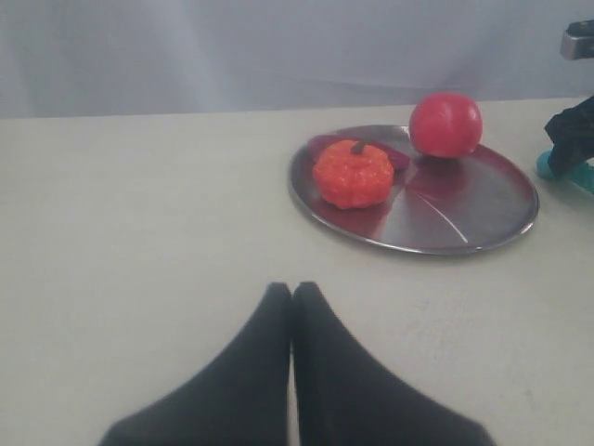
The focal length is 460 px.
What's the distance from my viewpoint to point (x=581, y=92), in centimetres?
85.0 centimetres
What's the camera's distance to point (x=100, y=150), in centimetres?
56.0 centimetres
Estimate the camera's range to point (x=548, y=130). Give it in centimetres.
47.2 centimetres
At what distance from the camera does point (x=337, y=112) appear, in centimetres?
67.4 centimetres
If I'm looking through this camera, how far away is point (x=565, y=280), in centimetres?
37.4 centimetres
